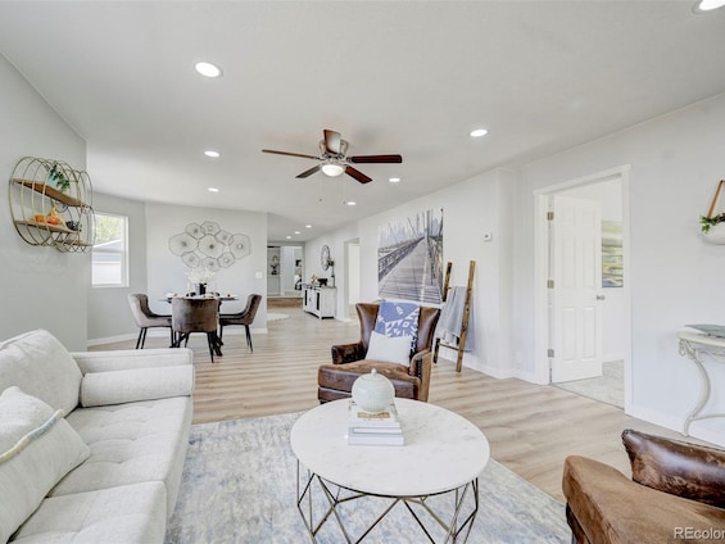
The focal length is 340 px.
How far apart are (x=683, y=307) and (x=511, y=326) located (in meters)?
1.58

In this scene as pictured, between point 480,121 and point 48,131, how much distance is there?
10.9 feet

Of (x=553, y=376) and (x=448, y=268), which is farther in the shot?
(x=448, y=268)

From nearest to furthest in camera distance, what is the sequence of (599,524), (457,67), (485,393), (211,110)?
(599,524) < (457,67) < (211,110) < (485,393)

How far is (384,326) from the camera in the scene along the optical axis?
2.94 metres

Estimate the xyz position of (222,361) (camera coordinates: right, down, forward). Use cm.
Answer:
(-188, 119, 442)

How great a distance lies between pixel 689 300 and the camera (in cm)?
262

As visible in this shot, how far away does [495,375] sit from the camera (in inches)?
157

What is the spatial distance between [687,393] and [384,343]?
227 centimetres

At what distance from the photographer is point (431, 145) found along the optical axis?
10.6 ft

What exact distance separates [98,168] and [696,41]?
537 cm

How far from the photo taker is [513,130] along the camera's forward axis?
292cm

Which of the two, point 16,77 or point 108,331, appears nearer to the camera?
point 16,77

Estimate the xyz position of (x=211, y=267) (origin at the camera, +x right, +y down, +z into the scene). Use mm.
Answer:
(-2894, -86, 6273)

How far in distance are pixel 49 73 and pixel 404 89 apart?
7.47ft

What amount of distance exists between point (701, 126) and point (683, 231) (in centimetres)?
76

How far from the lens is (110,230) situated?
215 inches

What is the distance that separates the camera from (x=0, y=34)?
1.69 m

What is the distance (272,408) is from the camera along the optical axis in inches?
113

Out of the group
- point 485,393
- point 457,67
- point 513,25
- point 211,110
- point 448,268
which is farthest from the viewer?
point 448,268

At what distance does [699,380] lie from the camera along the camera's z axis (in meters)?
2.57

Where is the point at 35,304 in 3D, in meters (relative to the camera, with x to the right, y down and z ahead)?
(-2.25, 0.22, 2.20)

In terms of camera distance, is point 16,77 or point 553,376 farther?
point 553,376
